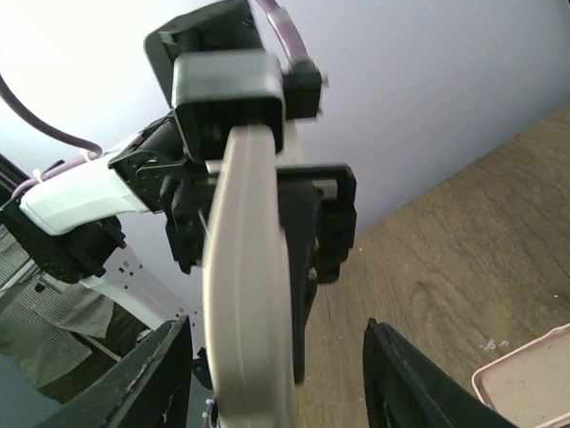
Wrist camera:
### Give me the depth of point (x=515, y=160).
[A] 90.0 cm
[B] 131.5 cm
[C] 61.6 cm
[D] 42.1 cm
[C] 61.6 cm

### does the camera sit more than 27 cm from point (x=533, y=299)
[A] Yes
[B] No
[A] Yes

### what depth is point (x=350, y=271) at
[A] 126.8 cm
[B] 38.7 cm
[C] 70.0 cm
[C] 70.0 cm

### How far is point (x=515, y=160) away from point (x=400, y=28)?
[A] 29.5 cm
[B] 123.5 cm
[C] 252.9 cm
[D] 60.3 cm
[A] 29.5 cm

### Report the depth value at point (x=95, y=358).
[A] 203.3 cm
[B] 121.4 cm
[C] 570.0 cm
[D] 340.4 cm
[B] 121.4 cm

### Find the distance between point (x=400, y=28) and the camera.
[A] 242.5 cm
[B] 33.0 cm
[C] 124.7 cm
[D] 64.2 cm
[D] 64.2 cm

